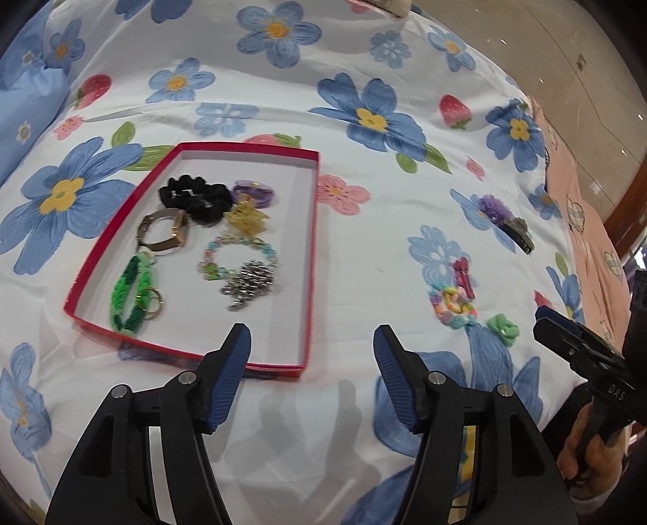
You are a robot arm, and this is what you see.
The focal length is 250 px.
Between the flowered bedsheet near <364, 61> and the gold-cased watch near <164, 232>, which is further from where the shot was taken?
flowered bedsheet
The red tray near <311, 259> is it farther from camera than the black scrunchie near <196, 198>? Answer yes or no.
No
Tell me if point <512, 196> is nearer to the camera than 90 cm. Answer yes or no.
Yes
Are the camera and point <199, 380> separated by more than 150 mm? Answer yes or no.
No
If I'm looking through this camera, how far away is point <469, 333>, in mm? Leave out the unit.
205
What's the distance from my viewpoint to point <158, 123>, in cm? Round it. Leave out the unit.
33
